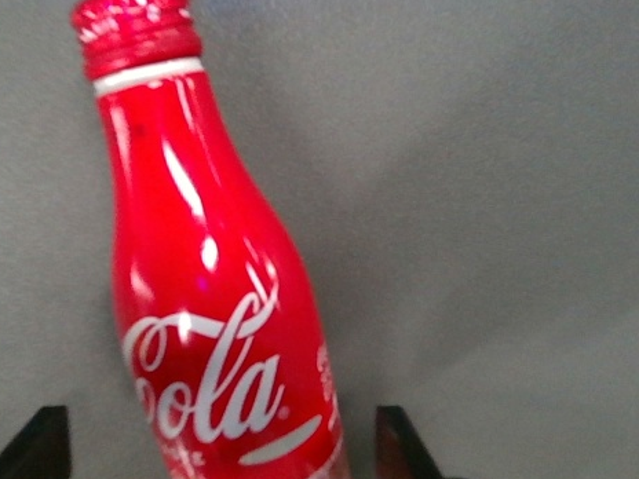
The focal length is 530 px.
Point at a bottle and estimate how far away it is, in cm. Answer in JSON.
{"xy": [223, 347], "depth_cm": 12.5}
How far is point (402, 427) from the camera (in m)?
0.125
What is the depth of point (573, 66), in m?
0.154
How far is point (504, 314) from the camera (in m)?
0.169
